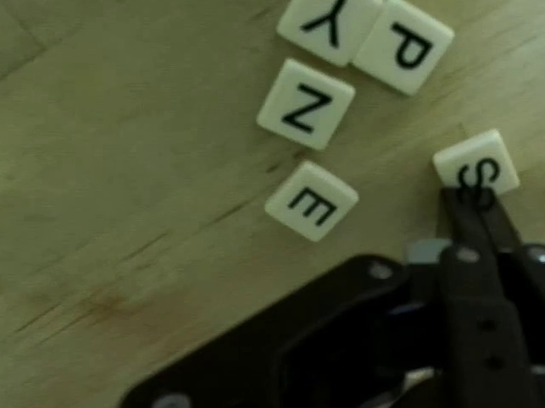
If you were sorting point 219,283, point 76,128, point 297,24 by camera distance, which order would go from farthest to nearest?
point 219,283 > point 76,128 > point 297,24

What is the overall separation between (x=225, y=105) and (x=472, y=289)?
0.077 m

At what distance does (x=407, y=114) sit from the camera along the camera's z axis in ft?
0.512

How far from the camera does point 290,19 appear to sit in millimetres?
139

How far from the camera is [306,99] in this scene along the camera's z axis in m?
0.149

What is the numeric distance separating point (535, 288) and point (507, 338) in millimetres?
25

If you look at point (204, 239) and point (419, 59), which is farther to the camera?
point (204, 239)

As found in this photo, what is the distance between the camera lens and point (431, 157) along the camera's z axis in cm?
16.3

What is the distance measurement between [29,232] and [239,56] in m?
0.077

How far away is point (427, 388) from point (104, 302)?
122 mm

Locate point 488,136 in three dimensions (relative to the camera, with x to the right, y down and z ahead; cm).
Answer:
(5.7, -1.8, 15.8)

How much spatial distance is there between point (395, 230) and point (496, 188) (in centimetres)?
3.1

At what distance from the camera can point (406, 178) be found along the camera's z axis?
0.166 metres

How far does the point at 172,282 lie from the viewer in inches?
7.36

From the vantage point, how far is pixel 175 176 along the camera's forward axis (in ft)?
0.548

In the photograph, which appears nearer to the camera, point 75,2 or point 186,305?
point 75,2

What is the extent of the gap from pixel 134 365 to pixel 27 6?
11.4cm

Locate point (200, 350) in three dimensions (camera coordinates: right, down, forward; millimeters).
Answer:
(-11, 23, 101)

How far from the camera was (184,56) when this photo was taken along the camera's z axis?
0.488ft

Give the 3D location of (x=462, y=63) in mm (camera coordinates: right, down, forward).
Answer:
(47, -35, 148)

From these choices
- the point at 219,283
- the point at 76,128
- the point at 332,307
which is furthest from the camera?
the point at 219,283

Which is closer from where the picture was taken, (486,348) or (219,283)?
(486,348)

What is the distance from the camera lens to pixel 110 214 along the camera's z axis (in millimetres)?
174
